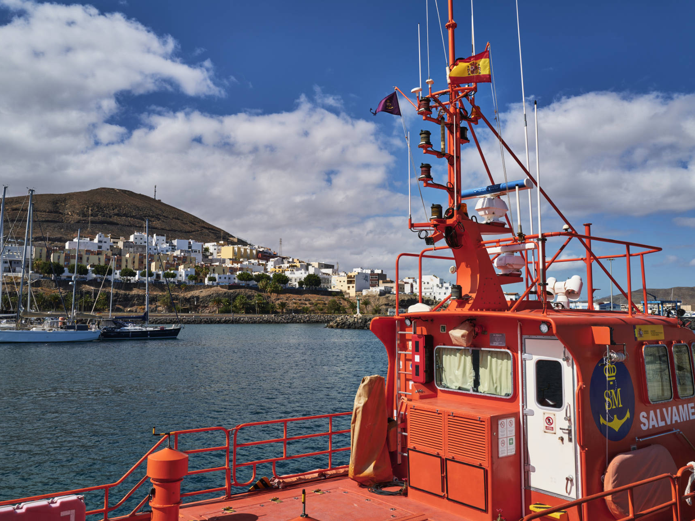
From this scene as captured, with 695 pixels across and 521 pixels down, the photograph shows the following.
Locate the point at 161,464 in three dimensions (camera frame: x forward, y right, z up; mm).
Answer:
(5772, -2185, -2399)

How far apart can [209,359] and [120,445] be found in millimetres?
34592

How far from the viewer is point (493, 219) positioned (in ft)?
27.1

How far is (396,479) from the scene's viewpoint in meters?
8.56

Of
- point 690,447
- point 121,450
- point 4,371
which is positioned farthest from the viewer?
point 4,371

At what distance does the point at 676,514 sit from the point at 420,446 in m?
3.14

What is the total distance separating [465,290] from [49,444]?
20357 millimetres

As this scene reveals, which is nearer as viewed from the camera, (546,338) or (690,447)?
(546,338)

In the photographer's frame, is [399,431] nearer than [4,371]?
Yes

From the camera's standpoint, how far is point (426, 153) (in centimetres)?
791

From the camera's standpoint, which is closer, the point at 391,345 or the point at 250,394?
the point at 391,345

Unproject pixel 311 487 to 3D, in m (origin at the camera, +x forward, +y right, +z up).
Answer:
(8.22, -0.61, -3.77)

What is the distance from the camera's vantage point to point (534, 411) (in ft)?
22.0

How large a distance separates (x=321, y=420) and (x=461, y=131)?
1938 cm

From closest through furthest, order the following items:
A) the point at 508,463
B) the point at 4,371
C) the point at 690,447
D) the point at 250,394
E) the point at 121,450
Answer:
the point at 508,463
the point at 690,447
the point at 121,450
the point at 250,394
the point at 4,371

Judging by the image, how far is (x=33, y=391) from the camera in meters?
33.0

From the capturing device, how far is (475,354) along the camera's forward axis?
7569 mm

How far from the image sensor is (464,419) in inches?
263

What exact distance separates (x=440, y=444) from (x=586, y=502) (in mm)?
1966

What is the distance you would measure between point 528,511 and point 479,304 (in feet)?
9.48

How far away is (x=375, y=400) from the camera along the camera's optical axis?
27.4 feet

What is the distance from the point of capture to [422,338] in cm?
810

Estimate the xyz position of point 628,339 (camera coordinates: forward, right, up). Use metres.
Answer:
(7.27, 4.07, -1.15)
